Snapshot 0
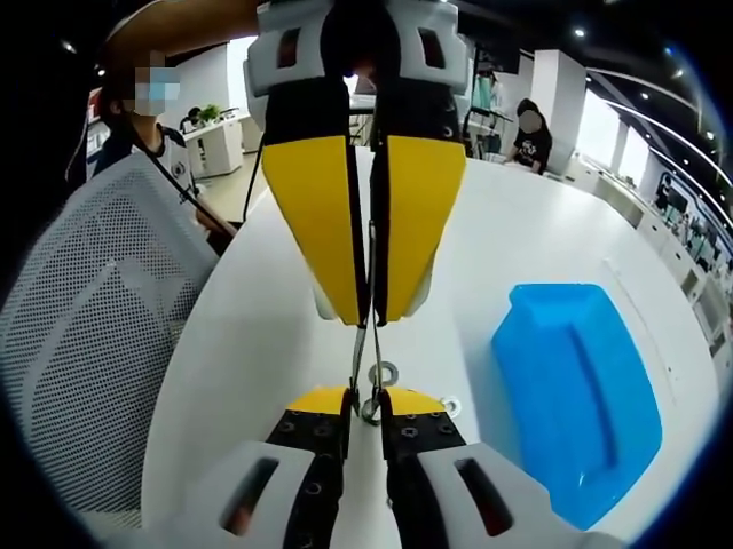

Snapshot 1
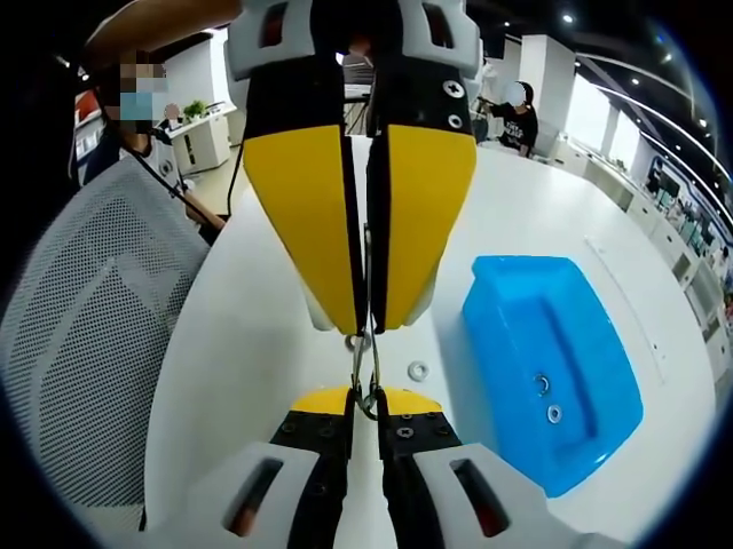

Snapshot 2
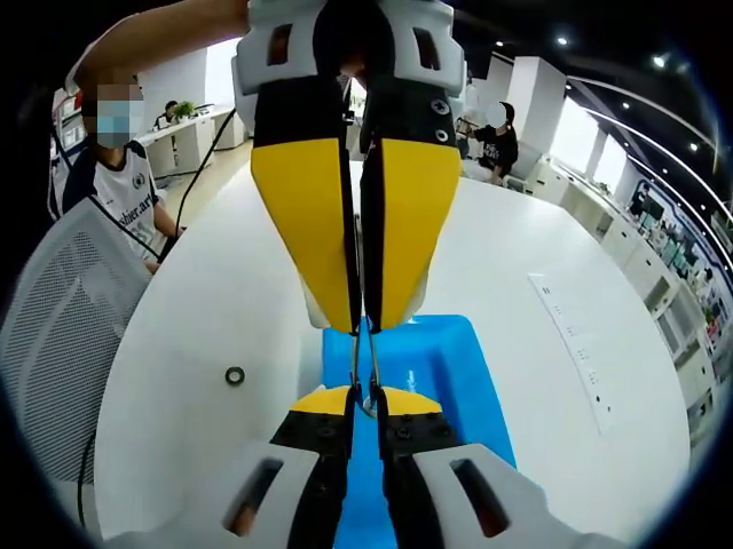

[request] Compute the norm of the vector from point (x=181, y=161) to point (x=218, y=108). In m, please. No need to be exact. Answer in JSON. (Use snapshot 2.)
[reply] {"estimate_m": 1.56}
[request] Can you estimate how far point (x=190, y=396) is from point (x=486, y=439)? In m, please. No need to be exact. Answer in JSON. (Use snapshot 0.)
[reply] {"estimate_m": 0.20}
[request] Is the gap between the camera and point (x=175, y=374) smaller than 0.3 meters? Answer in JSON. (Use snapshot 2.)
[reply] {"estimate": true}
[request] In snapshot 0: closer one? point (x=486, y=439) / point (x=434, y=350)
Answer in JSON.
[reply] {"estimate": "point (x=486, y=439)"}
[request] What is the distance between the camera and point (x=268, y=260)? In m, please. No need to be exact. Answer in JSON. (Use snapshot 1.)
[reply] {"estimate_m": 0.23}
